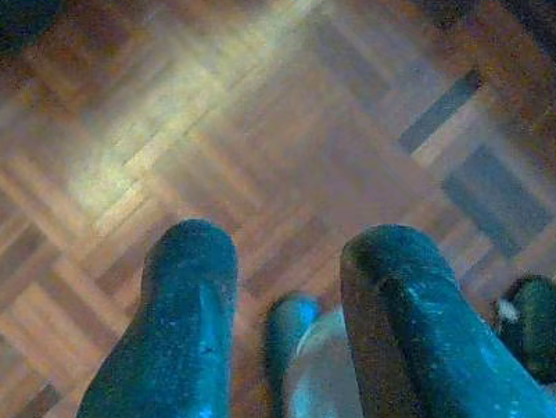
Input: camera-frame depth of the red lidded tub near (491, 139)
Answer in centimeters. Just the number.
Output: not visible
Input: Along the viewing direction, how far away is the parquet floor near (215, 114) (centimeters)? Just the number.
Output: 63.5
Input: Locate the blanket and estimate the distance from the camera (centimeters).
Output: not found
